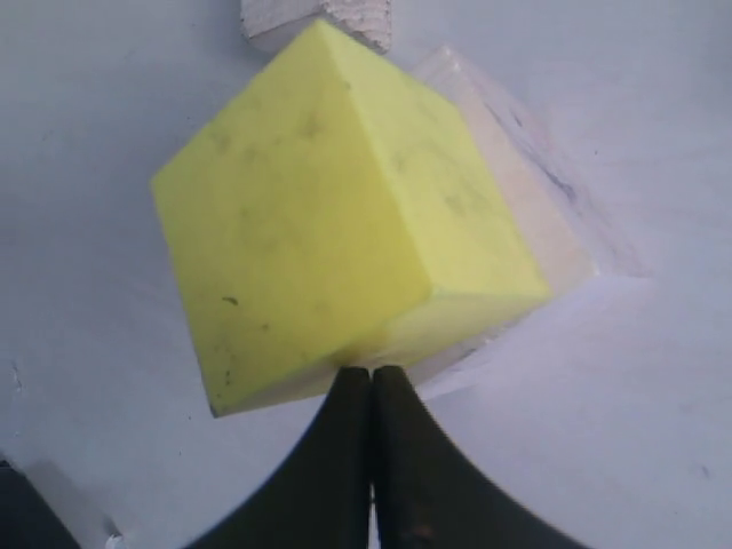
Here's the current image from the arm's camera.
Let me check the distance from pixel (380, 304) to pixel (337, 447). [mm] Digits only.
26

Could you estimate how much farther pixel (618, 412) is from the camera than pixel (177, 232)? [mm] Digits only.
67

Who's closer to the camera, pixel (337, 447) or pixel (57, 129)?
pixel (337, 447)

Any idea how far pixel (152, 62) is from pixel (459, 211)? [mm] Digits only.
337

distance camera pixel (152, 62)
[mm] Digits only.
388

